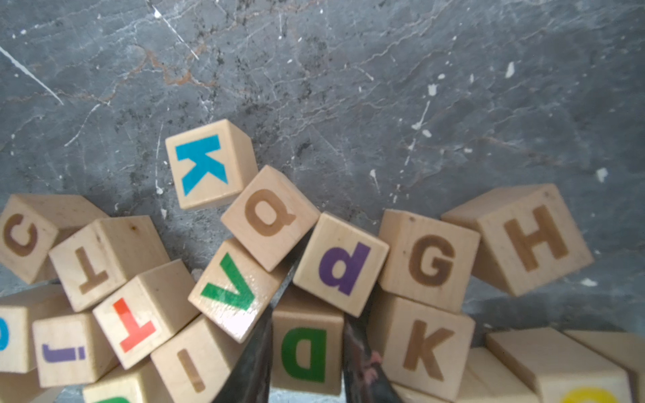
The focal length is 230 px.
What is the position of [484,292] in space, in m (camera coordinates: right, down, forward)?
(0.086, 0.041, 0.111)

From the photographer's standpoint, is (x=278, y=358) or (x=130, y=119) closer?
(x=278, y=358)

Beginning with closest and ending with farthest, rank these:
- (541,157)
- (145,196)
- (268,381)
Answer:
(268,381), (541,157), (145,196)

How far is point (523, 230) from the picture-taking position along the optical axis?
0.083 metres

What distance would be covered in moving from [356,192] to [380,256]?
0.126 feet

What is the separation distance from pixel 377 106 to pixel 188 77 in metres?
0.106

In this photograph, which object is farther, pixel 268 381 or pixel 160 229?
pixel 160 229

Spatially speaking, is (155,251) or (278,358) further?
(155,251)

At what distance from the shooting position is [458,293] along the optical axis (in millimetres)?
85

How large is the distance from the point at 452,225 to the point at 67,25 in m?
0.234

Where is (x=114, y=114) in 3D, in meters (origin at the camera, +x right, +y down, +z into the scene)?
(-0.116, -0.048, 0.133)

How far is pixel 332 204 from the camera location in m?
0.119

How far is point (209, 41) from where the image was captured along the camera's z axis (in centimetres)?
12.6

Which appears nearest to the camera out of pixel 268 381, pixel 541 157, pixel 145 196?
pixel 268 381

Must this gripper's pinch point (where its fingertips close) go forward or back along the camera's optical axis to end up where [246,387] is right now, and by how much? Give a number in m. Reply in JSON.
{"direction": "back", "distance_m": 0.035}

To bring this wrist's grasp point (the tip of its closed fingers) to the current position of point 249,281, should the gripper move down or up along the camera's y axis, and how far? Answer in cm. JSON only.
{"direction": "up", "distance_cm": 2.0}

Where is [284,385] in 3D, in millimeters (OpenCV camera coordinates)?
(-10, 66, 88)

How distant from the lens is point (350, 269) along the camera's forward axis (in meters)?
0.089

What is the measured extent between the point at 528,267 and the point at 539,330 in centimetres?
4.9

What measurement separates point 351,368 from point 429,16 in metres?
0.153

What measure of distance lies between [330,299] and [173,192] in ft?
0.337

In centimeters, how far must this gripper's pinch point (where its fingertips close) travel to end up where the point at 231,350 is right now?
3.9

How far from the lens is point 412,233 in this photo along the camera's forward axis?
0.086 meters

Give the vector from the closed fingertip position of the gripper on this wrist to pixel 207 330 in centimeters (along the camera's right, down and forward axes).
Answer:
(-4.4, 0.0, 0.0)

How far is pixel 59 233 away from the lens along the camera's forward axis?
0.104 metres

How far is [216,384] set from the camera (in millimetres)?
95

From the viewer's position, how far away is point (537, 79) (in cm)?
10.9
